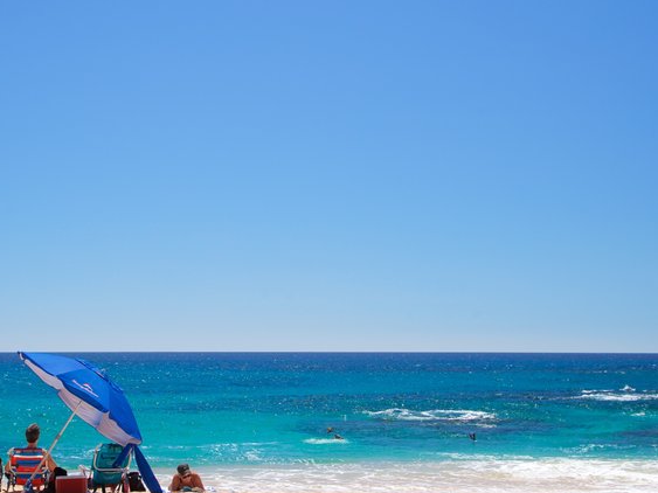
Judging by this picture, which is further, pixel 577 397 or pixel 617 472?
pixel 577 397

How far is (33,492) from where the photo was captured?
1123 centimetres

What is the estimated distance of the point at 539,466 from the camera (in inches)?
798

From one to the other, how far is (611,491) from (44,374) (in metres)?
12.1

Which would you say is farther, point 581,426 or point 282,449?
point 581,426

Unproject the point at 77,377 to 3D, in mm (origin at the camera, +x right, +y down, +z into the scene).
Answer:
(-3890, 2040, 11169)

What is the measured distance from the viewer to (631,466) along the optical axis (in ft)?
66.8

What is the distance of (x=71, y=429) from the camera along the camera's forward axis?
2970 centimetres

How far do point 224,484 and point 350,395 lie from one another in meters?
40.2

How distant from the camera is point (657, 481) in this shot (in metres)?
17.6

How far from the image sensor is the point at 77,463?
2024cm

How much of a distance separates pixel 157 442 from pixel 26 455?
14.7 meters

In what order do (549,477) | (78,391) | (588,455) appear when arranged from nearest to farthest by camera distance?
1. (78,391)
2. (549,477)
3. (588,455)

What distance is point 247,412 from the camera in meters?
39.2

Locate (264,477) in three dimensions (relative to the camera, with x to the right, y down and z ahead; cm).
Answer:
(-160, 571, 1804)

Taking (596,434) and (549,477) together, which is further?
(596,434)

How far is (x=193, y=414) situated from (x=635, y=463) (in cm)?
2339

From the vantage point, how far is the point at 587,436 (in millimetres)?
28458

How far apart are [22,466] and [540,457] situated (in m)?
15.9

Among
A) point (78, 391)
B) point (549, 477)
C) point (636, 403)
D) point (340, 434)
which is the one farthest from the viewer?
point (636, 403)

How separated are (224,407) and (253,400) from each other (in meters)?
6.59

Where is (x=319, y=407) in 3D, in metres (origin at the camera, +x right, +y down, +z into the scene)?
(-0.60, 9.72, 44.30)

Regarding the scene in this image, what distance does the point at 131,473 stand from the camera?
41.6ft
